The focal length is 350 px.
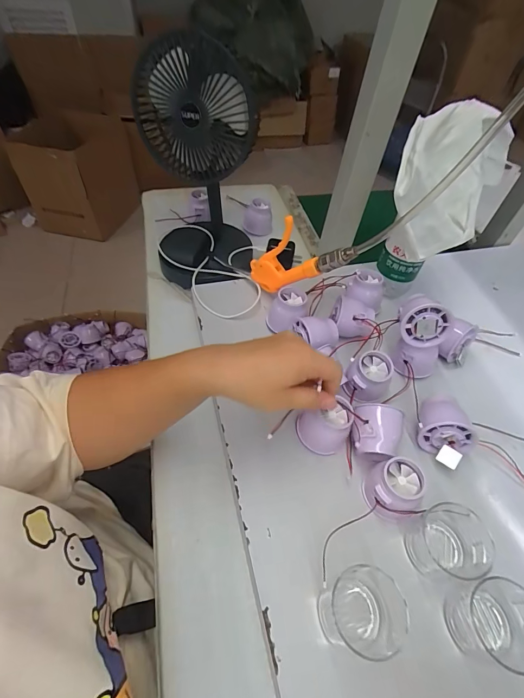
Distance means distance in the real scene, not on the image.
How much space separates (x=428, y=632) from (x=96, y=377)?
1.253 ft

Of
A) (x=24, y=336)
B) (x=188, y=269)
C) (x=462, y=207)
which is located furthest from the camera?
(x=24, y=336)

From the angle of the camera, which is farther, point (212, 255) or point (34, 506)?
point (212, 255)

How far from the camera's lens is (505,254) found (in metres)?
0.649

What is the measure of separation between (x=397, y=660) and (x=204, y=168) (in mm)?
587

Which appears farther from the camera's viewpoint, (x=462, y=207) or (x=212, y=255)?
(x=212, y=255)

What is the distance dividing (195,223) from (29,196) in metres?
1.320

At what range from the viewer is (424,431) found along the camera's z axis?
38.0cm

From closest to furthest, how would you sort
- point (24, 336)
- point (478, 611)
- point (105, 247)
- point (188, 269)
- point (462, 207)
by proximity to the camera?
point (478, 611), point (462, 207), point (188, 269), point (24, 336), point (105, 247)

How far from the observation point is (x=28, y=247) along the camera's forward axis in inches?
65.87

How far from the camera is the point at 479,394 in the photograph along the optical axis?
1.519 feet

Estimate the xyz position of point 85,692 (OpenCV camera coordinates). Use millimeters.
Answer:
(-115, 225, 228)

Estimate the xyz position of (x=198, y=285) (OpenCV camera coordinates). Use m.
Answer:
(-0.100, -0.100, 0.548)

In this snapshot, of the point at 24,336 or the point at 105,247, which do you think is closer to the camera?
the point at 24,336

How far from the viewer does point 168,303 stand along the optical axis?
0.577m

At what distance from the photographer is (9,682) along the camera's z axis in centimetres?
20.0

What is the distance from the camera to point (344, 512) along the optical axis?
357mm

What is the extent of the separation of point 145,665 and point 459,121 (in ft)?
2.087

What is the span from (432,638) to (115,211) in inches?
66.79

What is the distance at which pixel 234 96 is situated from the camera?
43.2 cm

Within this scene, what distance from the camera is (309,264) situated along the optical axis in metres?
0.449

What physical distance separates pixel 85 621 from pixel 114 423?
5.69 inches

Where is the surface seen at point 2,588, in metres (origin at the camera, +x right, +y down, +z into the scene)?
(-0.163, 0.151, 0.220)
